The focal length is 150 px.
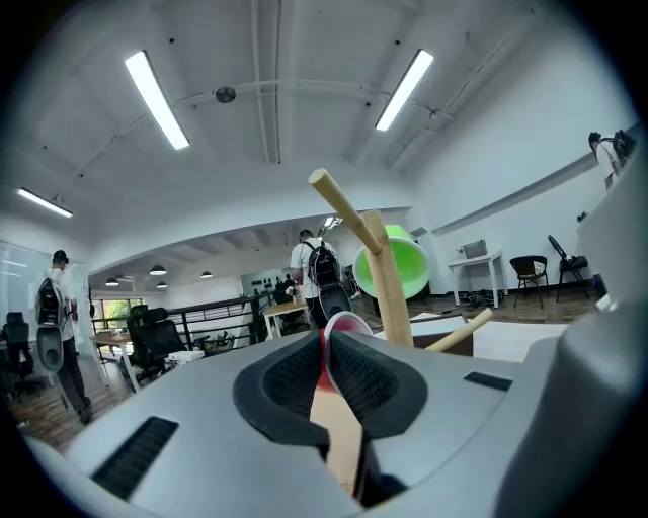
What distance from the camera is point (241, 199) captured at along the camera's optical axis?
2644 millimetres

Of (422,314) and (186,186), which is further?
(186,186)

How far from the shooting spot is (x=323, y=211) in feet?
9.591

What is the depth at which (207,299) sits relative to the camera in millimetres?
4259

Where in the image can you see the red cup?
[339, 325]

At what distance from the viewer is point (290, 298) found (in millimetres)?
3005

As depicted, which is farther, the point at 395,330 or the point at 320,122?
the point at 320,122

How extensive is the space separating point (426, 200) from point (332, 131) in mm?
2608

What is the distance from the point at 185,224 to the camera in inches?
91.68

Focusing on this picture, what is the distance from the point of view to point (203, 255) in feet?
14.620

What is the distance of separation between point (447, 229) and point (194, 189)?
543.6 centimetres

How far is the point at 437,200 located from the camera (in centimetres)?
285.3

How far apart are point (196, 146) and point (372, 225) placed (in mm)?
3645

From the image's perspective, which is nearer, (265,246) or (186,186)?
(186,186)

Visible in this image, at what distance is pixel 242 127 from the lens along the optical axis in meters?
2.026

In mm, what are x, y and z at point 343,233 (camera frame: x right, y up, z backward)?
(803, 968, -6072)

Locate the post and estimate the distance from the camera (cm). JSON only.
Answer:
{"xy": [390, 287], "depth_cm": 10.7}

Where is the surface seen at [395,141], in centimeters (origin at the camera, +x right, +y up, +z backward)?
(160.6, 261.2, -277.6)

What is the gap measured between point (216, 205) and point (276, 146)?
1.619m
